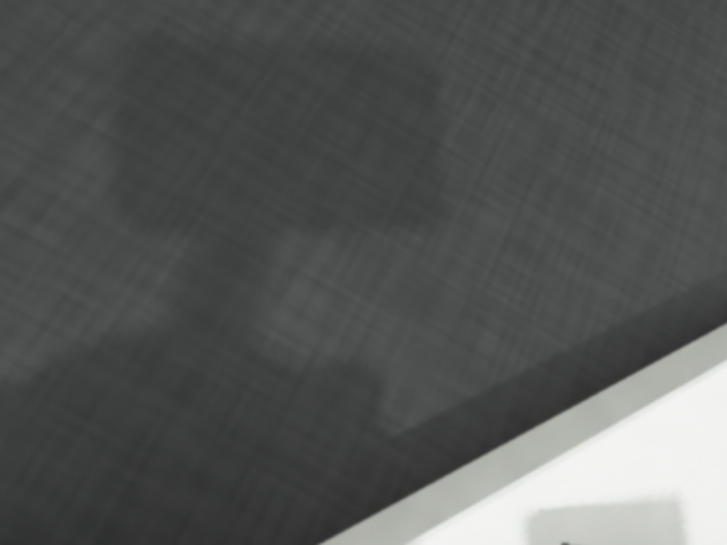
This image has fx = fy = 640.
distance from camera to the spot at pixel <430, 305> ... 6 inches.
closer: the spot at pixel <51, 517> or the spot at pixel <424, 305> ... The spot at pixel <51, 517>.
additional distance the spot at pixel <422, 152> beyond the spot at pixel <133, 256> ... 1 inch.
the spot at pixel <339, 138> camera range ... 6 inches.
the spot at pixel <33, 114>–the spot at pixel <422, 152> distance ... 3 inches.
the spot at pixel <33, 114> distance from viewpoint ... 5 inches.
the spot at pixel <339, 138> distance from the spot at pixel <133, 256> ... 2 inches.
